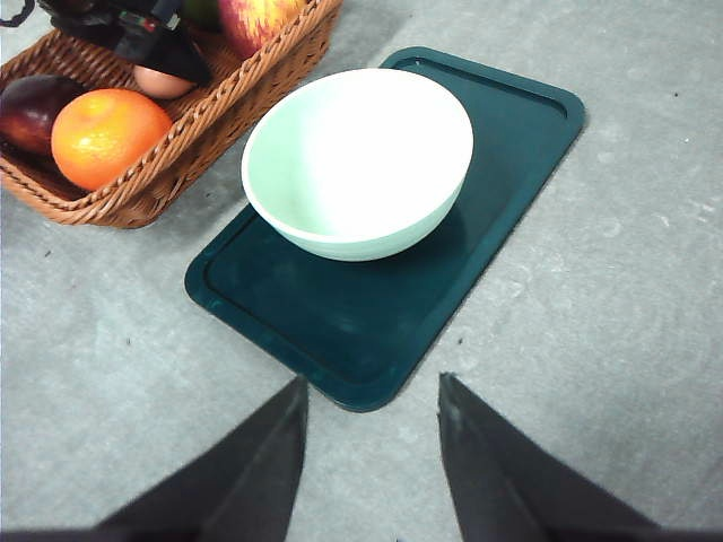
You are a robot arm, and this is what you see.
The green bowl at (356, 158) has a depth from the camera of 348 mm.
Of the pale egg at (162, 81) and the black tray at (373, 328), the more distant from the viewpoint is the pale egg.
The depth of the brown wicker basket at (203, 124) is 332 mm.
The distance between the lens and the dark purple fruit at (34, 107) is 353 mm.
